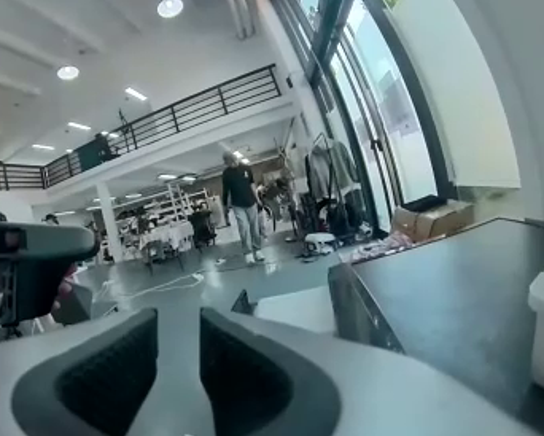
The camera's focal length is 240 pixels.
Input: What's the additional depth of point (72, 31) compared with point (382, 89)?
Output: 71 centimeters
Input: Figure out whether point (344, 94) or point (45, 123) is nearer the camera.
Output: point (344, 94)
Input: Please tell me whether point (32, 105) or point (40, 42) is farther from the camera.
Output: point (32, 105)
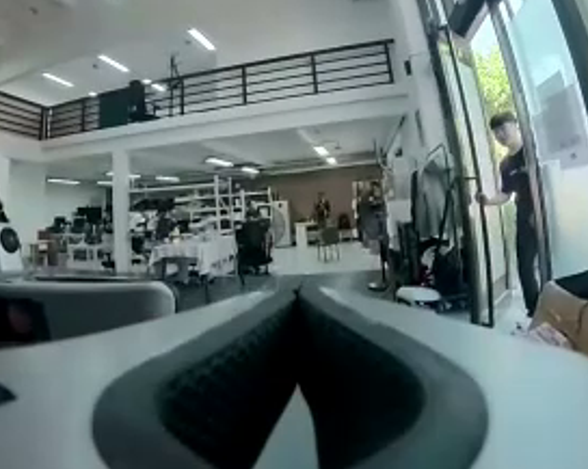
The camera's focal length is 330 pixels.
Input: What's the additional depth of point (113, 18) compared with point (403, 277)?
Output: 85 centimeters
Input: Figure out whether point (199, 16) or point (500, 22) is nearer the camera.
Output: point (500, 22)
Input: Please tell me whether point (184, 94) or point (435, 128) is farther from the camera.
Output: point (184, 94)
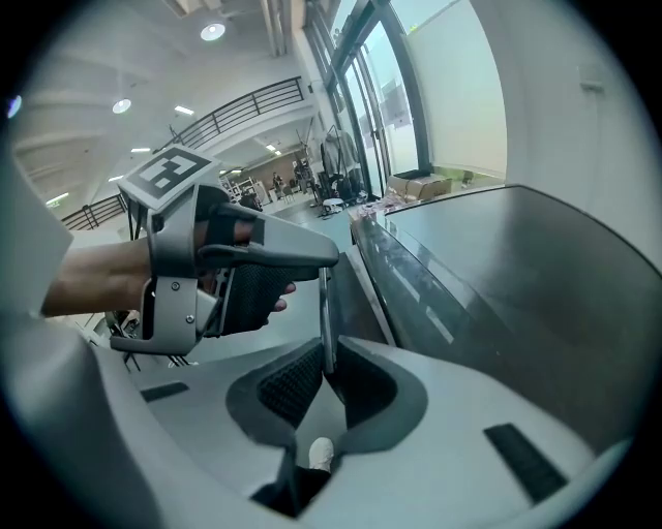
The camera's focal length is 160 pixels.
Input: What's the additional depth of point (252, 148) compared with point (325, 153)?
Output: 140 centimeters
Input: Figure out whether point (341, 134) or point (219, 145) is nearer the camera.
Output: point (341, 134)
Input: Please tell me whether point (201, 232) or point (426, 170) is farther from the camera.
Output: point (426, 170)
